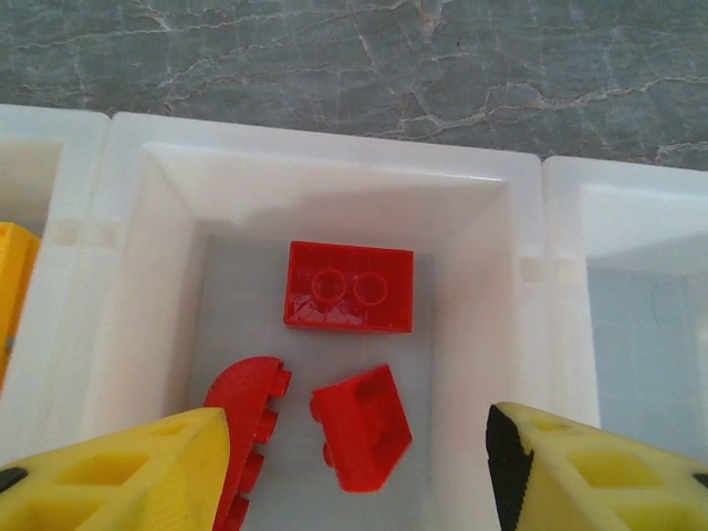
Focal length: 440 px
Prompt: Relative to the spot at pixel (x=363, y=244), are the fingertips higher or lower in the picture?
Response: lower

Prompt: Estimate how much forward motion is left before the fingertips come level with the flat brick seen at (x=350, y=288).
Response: 7.4 cm

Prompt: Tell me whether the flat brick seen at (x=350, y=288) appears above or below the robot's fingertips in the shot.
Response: above

